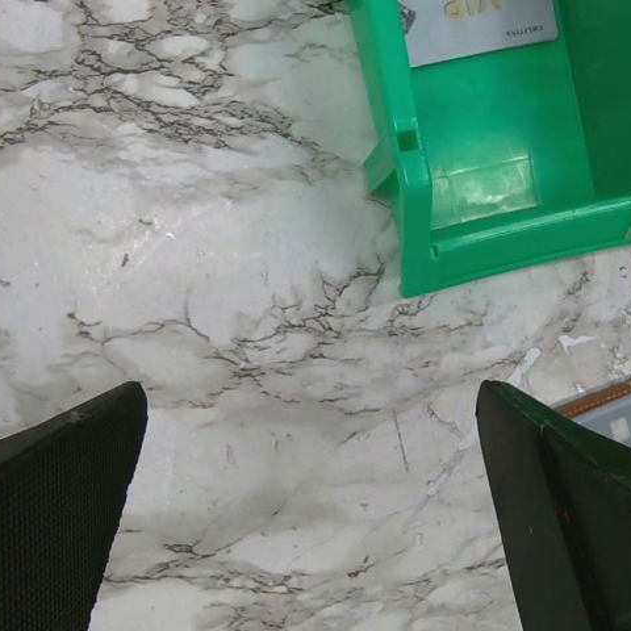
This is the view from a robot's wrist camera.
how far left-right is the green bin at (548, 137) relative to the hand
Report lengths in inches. For the green bin at (548, 137): 4.3 in to the right.
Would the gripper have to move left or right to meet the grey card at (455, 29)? I'd say right.
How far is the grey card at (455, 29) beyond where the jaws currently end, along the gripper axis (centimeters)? About 18.9 cm.
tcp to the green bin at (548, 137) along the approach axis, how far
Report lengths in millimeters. About 160 mm.
